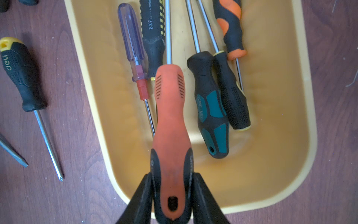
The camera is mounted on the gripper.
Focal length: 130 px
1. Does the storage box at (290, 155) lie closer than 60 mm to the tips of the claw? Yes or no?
no
